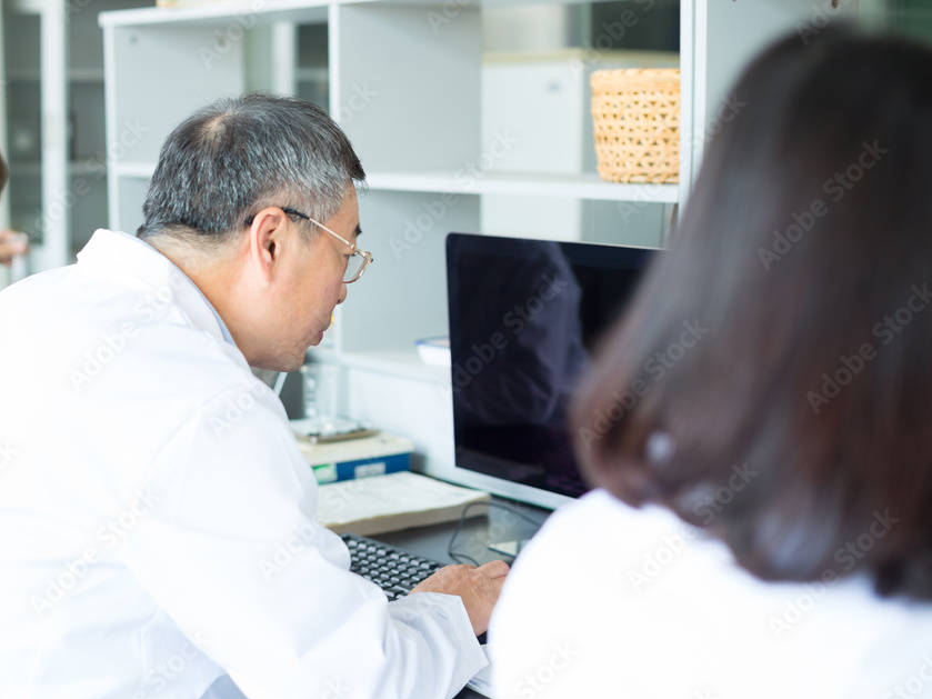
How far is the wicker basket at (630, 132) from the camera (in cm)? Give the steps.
Edges: (634, 68), (634, 182)
Physical size ≈ 15.4 cm
Apparent size = 182 - 68 = 114 px
Focal length ≈ 1150 px
Depth = focal length · physical size / apparent size = 1150 · 15.4 / 114 = 155.4 cm
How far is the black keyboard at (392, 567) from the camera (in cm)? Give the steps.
Edges: (340, 534), (439, 569)
Physical size ≈ 14.5 cm
Apparent size = √((439 - 340)² + (569 - 534)²) = 105 px
Depth = focal length · physical size / apparent size = 1150 · 14.5 / 105 = 158.8 cm
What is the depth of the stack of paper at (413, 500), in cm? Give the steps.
Edges: (319, 521), (487, 493)
Physical size ≈ 28.2 cm
Apparent size = √((487 - 319)² + (521 - 493)²) = 170 px
Depth = focal length · physical size / apparent size = 1150 · 28.2 / 170 = 190.8 cm
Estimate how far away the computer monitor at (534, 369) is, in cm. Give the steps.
Edges: (555, 241), (555, 494)
Physical size ≈ 36.2 cm
Apparent size = 494 - 241 = 253 px
Depth = focal length · physical size / apparent size = 1150 · 36.2 / 253 = 164.5 cm
